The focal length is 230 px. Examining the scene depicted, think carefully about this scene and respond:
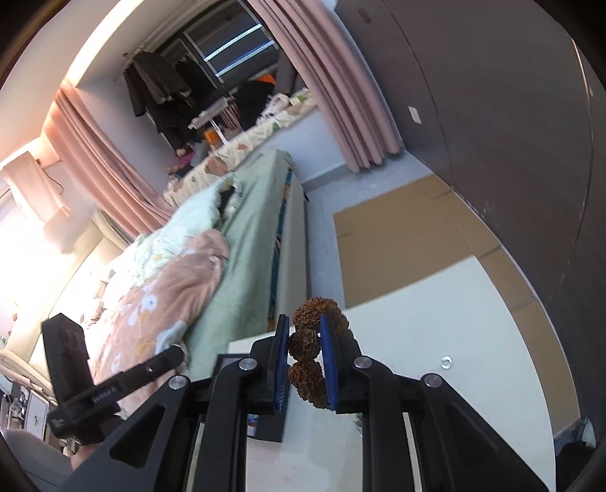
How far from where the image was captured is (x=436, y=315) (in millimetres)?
257

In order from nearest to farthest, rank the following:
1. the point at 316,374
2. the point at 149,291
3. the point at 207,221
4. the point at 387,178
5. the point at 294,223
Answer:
1. the point at 316,374
2. the point at 149,291
3. the point at 207,221
4. the point at 294,223
5. the point at 387,178

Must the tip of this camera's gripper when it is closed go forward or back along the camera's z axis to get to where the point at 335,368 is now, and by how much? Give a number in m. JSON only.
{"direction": "back", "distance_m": 0.049}

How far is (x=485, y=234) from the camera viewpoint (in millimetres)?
738

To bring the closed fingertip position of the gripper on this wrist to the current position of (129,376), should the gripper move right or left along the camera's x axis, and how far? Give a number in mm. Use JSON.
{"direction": "left", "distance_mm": 143}

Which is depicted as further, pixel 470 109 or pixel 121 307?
pixel 121 307

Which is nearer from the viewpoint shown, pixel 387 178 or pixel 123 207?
pixel 387 178

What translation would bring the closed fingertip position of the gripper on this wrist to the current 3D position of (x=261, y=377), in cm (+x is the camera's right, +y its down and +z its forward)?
(-1.6, 0.7, -5.2)

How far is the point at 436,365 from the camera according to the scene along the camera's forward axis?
0.709 ft

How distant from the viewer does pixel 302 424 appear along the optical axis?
24.6 centimetres

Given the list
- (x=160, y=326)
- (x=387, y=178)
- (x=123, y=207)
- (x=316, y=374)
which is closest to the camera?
(x=316, y=374)

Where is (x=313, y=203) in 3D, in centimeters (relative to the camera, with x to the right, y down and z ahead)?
(7.9, -40.3, 164.7)

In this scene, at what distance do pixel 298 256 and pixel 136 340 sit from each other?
0.705 meters

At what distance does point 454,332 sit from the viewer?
22.8 cm

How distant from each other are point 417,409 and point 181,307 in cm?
59.1

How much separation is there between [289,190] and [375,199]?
0.510 metres

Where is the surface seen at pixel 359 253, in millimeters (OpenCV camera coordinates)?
(266, -30, 1073)

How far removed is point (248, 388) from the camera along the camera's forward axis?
0.072 meters

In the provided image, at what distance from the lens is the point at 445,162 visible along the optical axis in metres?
0.932

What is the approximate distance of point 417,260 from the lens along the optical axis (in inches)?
34.03

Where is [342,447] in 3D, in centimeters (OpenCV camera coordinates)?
(4.6, 21.8, 20.2)

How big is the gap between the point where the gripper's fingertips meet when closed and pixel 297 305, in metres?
0.675

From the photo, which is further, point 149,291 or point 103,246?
point 103,246

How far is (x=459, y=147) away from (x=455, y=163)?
0.131 m

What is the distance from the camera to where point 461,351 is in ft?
0.680

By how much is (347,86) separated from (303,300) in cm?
127.3
